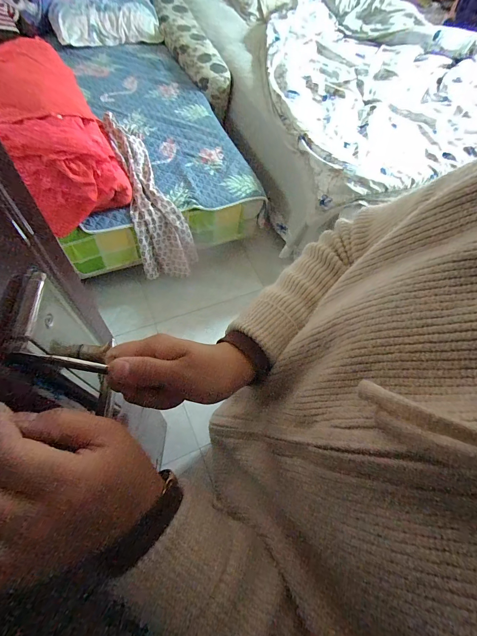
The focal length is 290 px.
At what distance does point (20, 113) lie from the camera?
0.817 meters

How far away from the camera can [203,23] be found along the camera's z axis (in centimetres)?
163.1

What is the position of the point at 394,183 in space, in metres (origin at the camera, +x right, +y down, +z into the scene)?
(0.643, -0.557, 1.193)

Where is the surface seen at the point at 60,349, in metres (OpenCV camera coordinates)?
(-0.163, 0.029, 0.264)

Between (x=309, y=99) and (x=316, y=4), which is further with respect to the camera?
(x=316, y=4)

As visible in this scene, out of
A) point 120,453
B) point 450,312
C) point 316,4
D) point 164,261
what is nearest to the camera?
point 450,312

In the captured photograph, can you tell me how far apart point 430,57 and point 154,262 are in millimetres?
1952

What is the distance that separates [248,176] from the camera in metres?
1.299

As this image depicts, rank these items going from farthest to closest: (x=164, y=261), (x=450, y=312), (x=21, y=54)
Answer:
(x=164, y=261)
(x=21, y=54)
(x=450, y=312)

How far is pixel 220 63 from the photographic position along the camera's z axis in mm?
1547

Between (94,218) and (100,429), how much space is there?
3.539 ft

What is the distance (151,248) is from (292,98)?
0.975 meters

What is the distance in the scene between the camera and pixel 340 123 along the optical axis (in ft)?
4.414

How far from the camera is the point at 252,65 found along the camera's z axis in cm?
157.6

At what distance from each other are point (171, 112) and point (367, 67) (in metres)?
1.110

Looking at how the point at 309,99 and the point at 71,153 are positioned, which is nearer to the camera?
the point at 71,153

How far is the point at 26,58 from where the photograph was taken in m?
0.863

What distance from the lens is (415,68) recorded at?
1615mm

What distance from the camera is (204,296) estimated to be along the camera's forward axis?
1.523 m

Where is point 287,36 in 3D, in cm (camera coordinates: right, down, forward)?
(27.6, -158.0, 162.3)

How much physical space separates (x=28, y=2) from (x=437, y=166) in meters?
2.077

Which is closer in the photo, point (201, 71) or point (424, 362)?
point (424, 362)

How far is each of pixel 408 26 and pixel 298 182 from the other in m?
1.436
